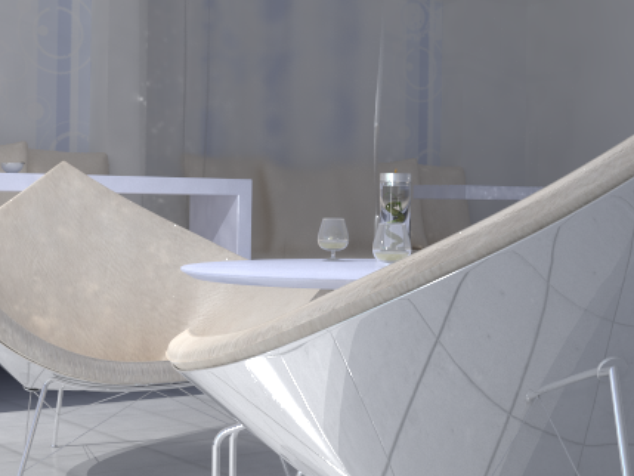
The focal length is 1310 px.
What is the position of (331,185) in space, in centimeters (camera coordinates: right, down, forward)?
(6, -20, 508)

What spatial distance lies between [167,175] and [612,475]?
15.4ft

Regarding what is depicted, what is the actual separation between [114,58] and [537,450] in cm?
512

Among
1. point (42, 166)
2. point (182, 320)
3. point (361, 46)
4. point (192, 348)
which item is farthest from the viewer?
point (42, 166)

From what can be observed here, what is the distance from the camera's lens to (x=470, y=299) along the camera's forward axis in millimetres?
1471

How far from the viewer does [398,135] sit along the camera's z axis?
7626 mm

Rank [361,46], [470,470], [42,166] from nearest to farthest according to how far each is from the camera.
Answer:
[470,470] < [361,46] < [42,166]

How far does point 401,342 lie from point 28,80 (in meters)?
5.20

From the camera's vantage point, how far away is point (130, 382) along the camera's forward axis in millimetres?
2922

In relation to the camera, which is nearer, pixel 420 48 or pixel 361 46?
pixel 361 46

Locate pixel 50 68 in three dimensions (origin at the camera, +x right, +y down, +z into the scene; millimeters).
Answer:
(-1268, -816, 6479)

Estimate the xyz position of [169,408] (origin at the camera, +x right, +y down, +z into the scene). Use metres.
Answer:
(-0.46, 0.54, 4.25)

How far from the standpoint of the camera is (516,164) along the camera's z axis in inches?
310

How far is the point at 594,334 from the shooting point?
1.51 m

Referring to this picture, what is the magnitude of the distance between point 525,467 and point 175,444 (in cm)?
214

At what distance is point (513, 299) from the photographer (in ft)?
4.83

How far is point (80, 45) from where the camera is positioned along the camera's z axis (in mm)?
6557

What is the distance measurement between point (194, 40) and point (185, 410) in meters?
2.23

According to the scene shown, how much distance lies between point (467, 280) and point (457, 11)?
6389 mm

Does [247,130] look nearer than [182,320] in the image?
No

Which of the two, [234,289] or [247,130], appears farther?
[247,130]

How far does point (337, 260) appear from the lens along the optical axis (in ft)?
9.27

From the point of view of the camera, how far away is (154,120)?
631 centimetres
